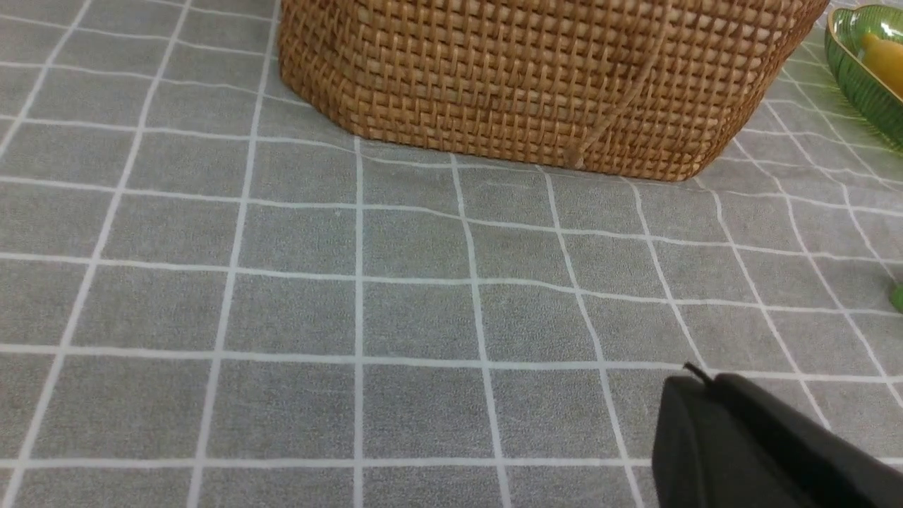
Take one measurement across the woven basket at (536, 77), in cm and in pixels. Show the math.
True span ~ 24.5 cm
Edge pixels: (293, 91), (766, 91)
Apparent span = 766 - 293 = 473 px
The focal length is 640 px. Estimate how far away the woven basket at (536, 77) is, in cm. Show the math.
Distance from the camera = focal length * true span / apparent span = 640 * 24.5 / 473 = 33.2 cm
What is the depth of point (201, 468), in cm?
19.3
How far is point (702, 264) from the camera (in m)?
0.333
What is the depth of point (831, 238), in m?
0.386
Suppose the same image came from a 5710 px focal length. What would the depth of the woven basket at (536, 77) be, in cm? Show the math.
Distance from the camera = focal length * true span / apparent span = 5710 * 24.5 / 473 = 295.8 cm
